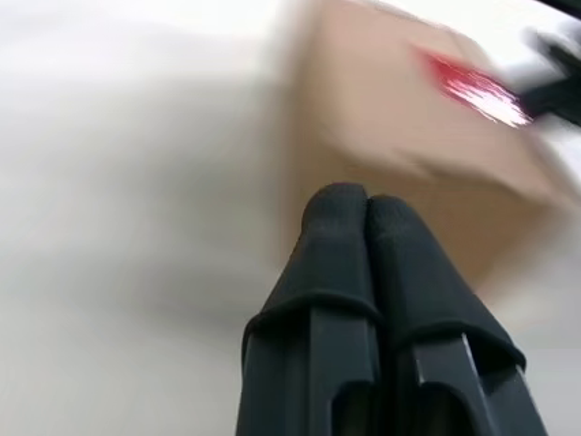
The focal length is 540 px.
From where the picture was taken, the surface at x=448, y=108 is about 0.202m away.
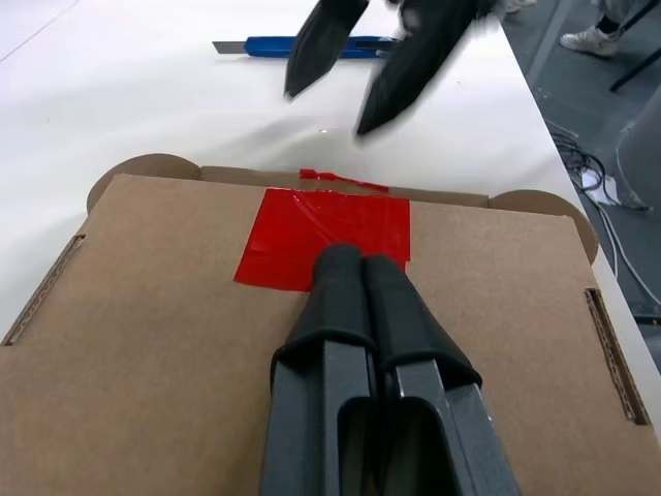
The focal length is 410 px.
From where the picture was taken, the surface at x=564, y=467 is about 0.080m away.
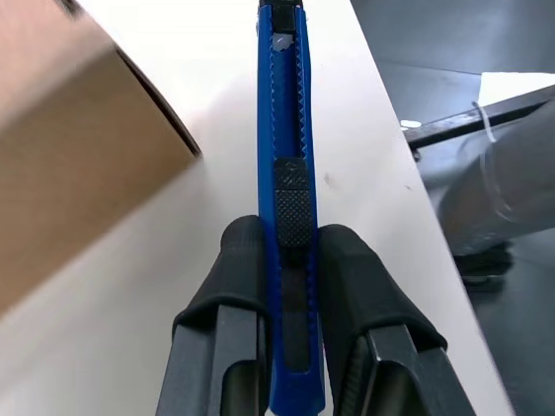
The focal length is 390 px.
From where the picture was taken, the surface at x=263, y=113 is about 0.109m away.
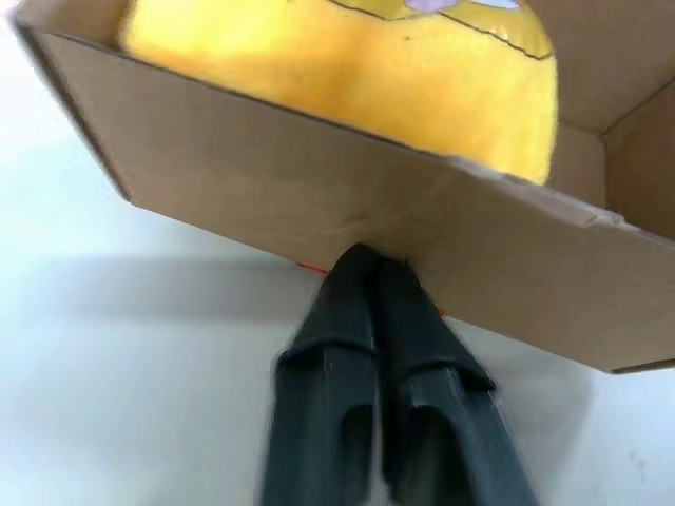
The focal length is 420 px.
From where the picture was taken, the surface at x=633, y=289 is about 0.077m away.
